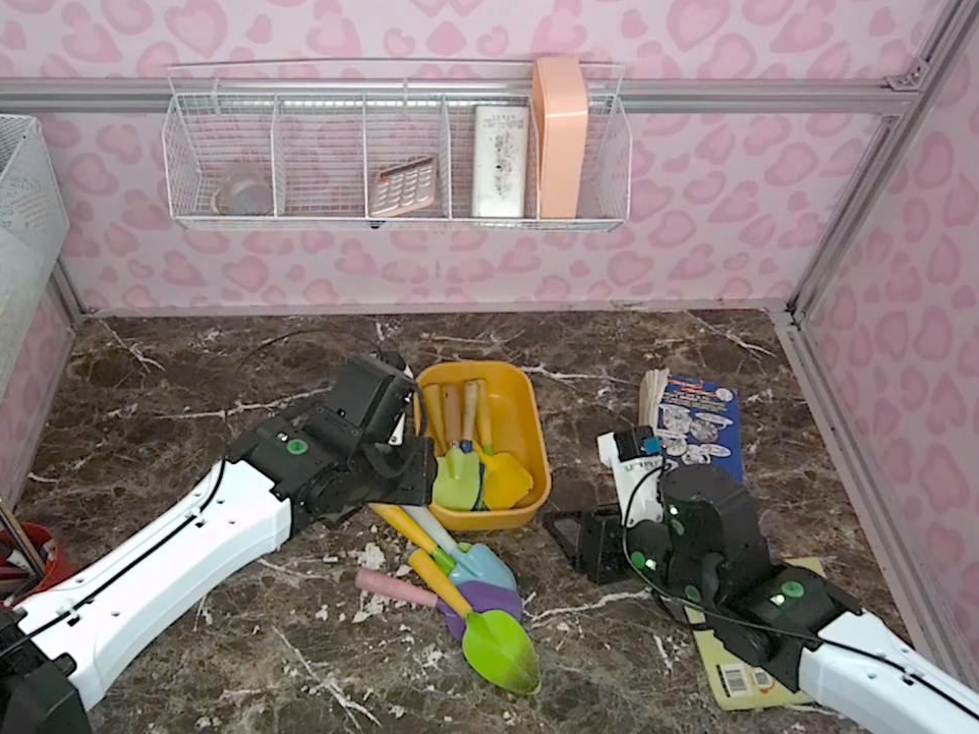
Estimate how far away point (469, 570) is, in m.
0.929
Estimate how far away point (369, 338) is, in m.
1.208
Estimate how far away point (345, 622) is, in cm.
90.6
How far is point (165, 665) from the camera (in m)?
0.876
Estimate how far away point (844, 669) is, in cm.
52.8
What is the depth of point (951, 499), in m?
0.968
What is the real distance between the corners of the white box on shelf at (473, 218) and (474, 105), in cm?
13.7
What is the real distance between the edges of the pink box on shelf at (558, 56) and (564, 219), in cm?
18.5
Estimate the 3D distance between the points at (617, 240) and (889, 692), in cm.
79.7
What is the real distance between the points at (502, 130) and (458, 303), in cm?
37.6
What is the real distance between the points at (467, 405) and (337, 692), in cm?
40.8
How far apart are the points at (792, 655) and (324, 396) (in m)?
0.720
